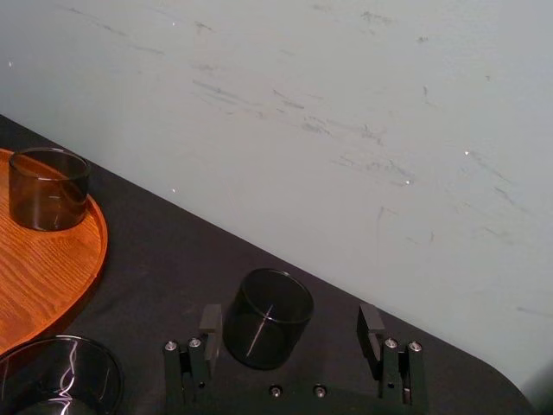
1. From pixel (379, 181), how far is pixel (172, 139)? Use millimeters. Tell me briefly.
The Euclidean distance from pixel (379, 181) to pixel (172, 139) measures 268 mm.
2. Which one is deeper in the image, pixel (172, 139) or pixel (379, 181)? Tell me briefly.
Seen from the camera, of pixel (379, 181) and pixel (172, 139) the further one is pixel (172, 139).
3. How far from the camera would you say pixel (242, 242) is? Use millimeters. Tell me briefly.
Pixel (242, 242) appears at a camera distance of 443 mm.
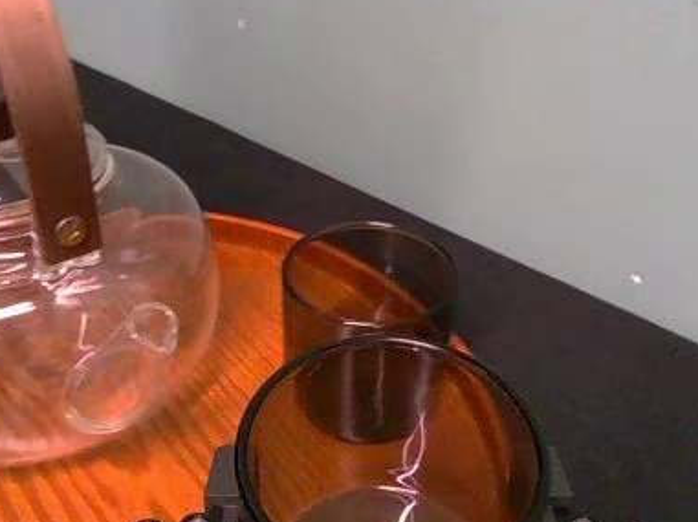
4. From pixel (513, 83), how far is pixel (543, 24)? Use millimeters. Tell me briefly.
The Euclidean distance from pixel (513, 83) to pixel (543, 24) measures 34 mm.
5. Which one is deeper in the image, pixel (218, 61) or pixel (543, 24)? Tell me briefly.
Seen from the camera, of pixel (543, 24) and pixel (218, 61) the further one is pixel (218, 61).
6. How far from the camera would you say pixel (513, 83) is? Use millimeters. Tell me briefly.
Pixel (513, 83) appears at a camera distance of 365 mm.
